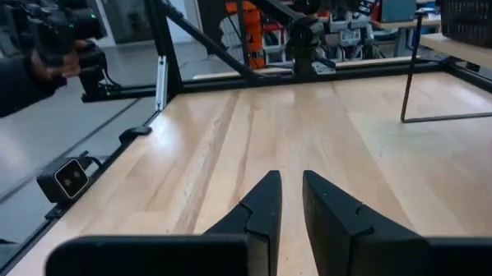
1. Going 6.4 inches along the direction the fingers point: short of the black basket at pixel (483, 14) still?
yes
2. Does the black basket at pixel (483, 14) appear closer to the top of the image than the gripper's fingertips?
yes
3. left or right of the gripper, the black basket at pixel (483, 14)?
right
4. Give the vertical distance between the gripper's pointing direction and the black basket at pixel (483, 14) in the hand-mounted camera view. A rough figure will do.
up: 3 inches
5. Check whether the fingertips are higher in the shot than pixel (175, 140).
no
